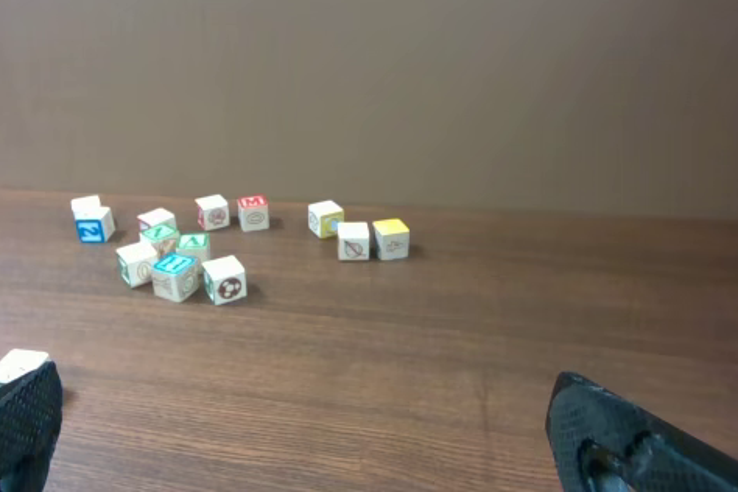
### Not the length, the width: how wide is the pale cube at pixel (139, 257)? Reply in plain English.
Probably around 0.036 metres.

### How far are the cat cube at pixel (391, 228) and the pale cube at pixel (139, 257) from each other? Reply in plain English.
roughly 0.245 metres

